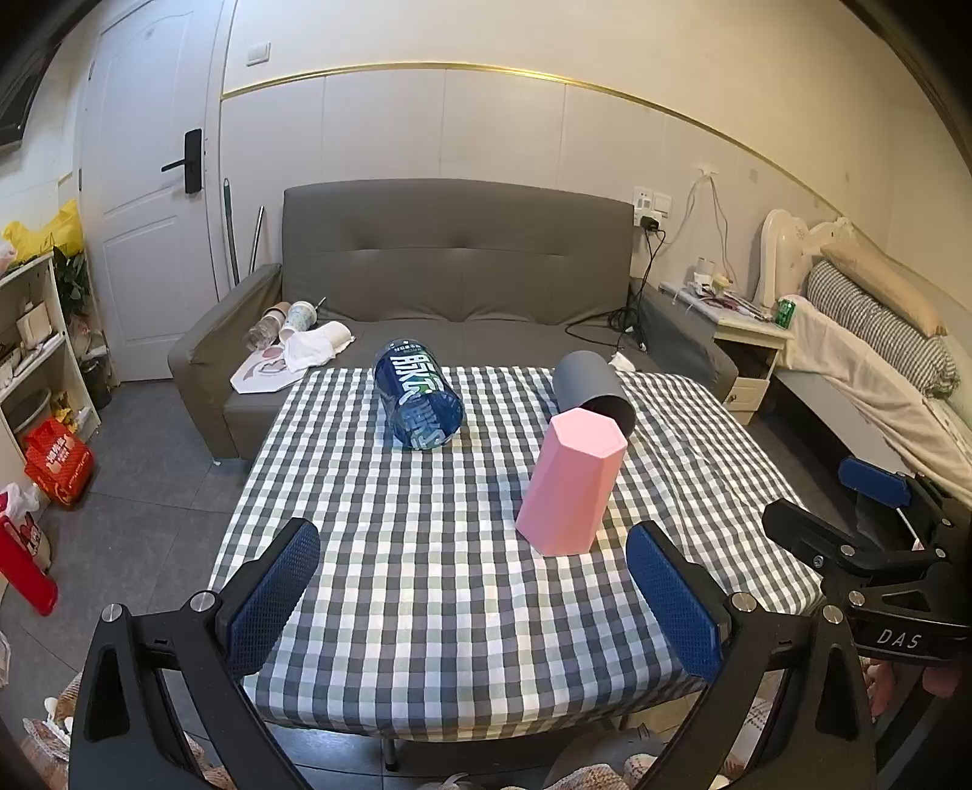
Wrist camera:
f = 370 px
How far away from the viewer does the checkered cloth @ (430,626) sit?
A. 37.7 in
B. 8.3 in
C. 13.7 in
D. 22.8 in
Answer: B
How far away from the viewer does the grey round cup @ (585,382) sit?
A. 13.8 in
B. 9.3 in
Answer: A
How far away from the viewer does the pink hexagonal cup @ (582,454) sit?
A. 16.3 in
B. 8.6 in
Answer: B
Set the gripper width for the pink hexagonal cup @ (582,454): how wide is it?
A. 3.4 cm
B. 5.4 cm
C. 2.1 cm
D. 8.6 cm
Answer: B
